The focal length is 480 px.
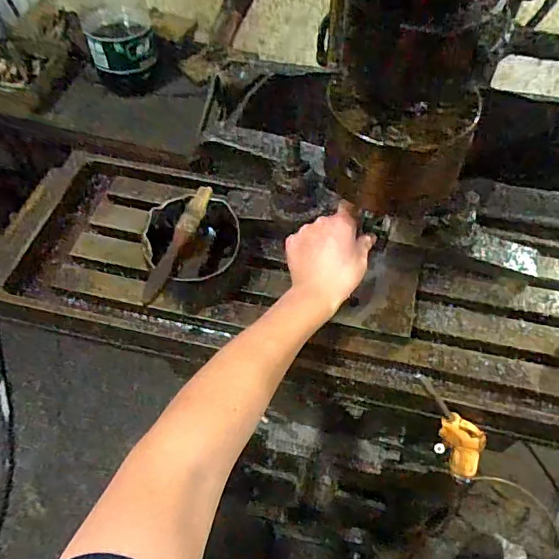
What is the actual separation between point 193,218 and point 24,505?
40.8cm

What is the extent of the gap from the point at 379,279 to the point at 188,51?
1310 millimetres

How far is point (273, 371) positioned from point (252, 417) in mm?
43

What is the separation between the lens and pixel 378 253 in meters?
0.536

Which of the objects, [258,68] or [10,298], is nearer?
[10,298]

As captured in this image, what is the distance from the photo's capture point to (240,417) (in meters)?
0.336

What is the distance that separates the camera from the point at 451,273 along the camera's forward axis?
552 mm

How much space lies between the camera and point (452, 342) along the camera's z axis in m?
0.497

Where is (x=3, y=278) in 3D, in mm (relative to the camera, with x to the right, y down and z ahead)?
(-309, 2, 563)

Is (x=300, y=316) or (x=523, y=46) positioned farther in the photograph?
(x=300, y=316)

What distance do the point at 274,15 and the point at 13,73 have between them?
0.837 meters

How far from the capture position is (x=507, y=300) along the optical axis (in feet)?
1.716

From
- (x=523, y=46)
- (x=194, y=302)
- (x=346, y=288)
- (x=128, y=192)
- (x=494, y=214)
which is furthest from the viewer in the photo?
(x=128, y=192)

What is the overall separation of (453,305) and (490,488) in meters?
0.742

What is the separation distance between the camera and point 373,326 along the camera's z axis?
49.1 centimetres

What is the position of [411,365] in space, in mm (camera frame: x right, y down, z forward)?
(138, 91, 487)

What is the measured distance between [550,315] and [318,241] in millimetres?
275

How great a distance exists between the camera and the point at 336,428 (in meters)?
0.602

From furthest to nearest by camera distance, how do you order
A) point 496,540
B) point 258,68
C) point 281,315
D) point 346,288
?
point 496,540
point 258,68
point 346,288
point 281,315

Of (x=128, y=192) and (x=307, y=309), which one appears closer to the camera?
(x=307, y=309)

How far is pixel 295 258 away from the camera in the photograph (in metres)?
0.485

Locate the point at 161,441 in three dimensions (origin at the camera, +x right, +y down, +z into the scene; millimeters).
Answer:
(-73, 103, 296)

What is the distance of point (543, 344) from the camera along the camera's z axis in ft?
1.604
